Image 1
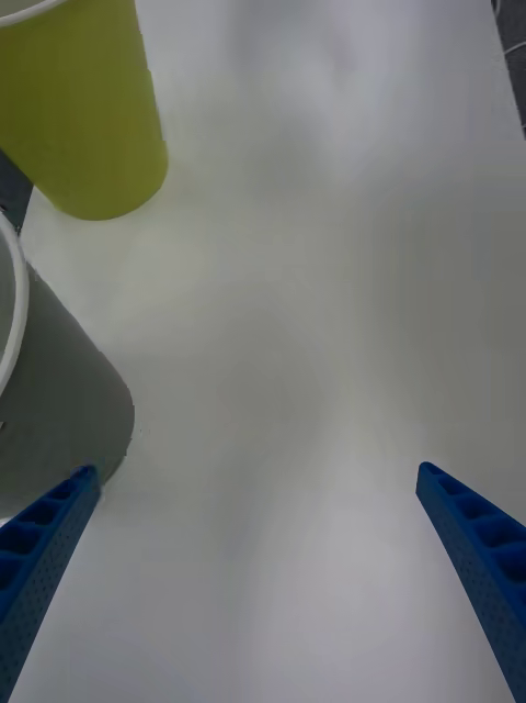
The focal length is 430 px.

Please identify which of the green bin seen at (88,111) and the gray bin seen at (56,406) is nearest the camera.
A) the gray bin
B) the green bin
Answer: A) the gray bin
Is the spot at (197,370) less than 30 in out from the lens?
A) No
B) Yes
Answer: B) Yes
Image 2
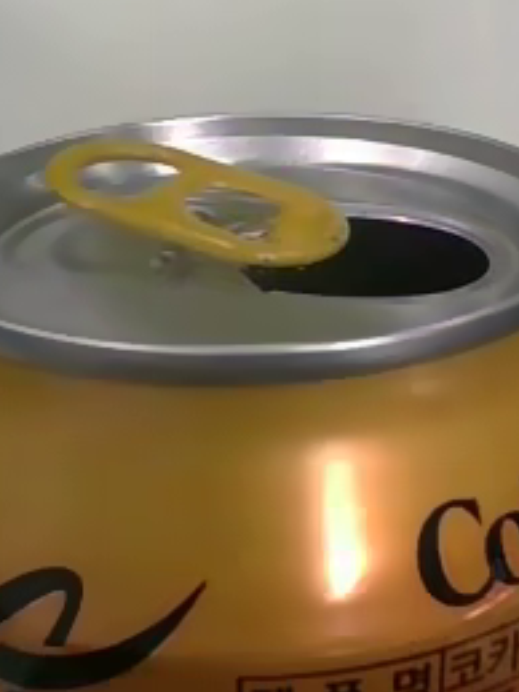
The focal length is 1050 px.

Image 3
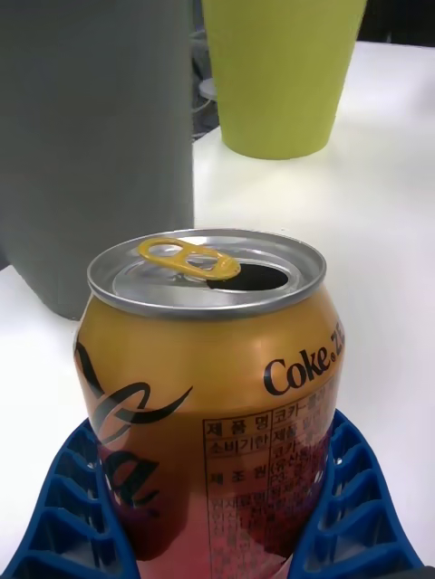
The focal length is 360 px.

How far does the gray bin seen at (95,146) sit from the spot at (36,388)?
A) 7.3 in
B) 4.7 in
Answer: A) 7.3 in
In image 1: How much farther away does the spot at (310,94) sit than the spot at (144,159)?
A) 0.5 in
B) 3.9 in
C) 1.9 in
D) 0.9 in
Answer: B) 3.9 in
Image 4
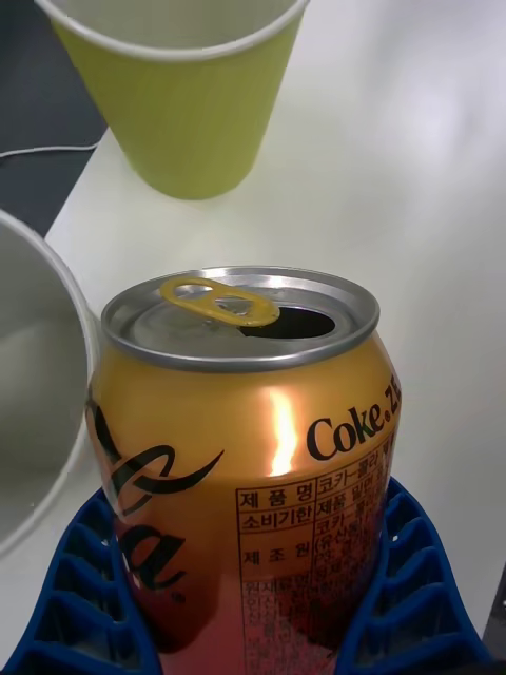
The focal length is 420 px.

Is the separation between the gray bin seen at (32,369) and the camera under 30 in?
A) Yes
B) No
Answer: A) Yes
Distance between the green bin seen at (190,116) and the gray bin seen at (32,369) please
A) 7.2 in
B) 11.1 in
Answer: B) 11.1 in
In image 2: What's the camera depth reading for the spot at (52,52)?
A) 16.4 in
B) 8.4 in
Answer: A) 16.4 in
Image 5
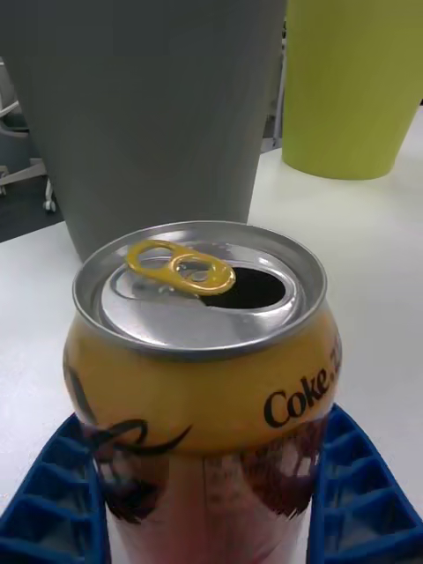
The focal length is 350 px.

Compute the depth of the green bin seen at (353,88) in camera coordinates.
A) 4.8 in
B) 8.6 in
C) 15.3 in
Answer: C) 15.3 in
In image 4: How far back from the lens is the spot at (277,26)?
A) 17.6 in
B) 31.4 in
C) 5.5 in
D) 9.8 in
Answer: D) 9.8 in
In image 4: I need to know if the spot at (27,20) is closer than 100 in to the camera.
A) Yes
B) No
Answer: A) Yes
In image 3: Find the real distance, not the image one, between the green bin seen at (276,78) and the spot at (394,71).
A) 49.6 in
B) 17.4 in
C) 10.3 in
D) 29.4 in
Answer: B) 17.4 in
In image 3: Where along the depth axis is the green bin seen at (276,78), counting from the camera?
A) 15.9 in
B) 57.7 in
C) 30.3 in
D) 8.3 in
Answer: A) 15.9 in
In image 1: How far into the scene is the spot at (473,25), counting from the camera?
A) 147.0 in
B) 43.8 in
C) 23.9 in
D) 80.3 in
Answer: C) 23.9 in
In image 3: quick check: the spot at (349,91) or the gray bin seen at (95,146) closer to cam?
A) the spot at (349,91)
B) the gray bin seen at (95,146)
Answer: B) the gray bin seen at (95,146)
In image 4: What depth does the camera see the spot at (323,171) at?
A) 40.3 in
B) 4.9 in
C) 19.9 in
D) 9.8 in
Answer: C) 19.9 in
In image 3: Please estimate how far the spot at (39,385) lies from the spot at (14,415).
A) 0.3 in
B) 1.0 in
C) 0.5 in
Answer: B) 1.0 in
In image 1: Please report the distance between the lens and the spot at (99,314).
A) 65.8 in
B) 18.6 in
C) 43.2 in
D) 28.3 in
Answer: B) 18.6 in
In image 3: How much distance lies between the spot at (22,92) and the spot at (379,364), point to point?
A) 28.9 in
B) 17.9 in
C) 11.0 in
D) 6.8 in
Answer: C) 11.0 in
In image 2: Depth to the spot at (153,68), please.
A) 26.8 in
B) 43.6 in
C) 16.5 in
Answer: C) 16.5 in
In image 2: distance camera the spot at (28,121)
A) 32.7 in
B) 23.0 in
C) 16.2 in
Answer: C) 16.2 in
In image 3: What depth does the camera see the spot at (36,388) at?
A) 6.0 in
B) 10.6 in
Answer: B) 10.6 in
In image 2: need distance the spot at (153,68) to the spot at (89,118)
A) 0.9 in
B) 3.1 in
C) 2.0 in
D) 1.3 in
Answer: D) 1.3 in
